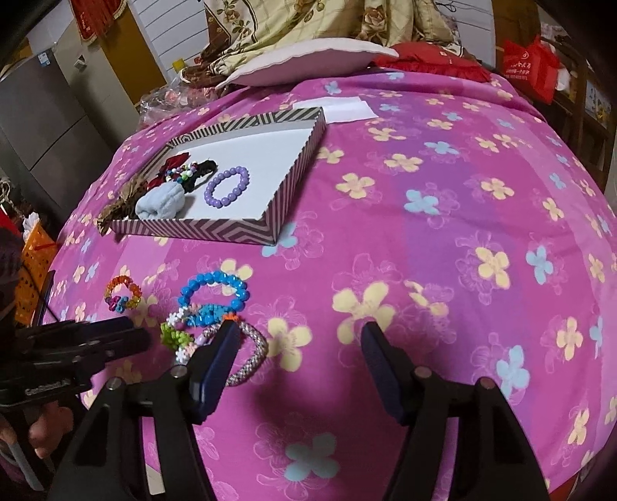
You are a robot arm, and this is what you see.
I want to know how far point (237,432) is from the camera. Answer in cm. ~13.1 centimetres
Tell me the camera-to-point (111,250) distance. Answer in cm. ~30.2 centimetres
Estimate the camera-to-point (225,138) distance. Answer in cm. ~36.9 centimetres
